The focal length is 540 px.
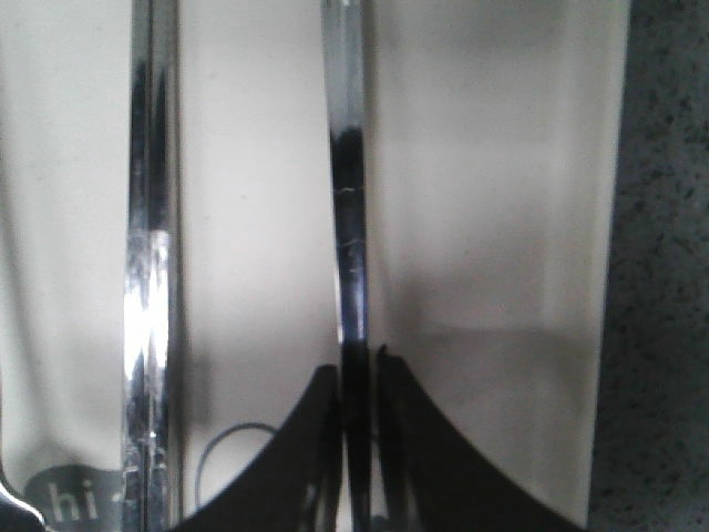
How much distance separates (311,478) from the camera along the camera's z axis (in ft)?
0.239

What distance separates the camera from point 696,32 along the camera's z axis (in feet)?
0.380

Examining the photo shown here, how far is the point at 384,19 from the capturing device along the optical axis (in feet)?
0.380

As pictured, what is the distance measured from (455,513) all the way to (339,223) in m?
0.068

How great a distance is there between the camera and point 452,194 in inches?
4.73

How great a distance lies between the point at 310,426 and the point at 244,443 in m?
0.050

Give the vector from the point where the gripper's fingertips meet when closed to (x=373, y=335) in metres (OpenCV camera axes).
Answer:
(0.002, -0.013, 0.008)

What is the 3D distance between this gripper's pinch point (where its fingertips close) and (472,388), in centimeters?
2.6

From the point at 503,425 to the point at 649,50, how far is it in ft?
0.287

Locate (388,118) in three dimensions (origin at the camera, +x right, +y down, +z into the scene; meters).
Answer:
(0.008, -0.029, 0.119)

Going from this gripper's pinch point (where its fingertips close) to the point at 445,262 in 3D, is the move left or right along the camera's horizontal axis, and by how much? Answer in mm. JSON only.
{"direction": "right", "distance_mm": 18}

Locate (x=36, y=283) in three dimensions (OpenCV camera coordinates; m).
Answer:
(-0.072, 0.007, 0.126)

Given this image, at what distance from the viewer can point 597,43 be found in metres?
0.114

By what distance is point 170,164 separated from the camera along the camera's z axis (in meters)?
0.121

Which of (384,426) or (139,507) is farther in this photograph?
(139,507)

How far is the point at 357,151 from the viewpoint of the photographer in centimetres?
11.7

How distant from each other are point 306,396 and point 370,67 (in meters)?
0.069

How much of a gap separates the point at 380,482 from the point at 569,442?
0.045 metres

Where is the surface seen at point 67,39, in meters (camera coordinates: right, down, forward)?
(-0.061, -0.046, 0.119)

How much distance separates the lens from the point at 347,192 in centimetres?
11.7

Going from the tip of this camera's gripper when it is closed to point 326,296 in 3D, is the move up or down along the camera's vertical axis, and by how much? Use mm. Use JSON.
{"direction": "up", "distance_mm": 22}

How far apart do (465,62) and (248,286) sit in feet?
0.224

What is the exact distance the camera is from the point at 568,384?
124 millimetres
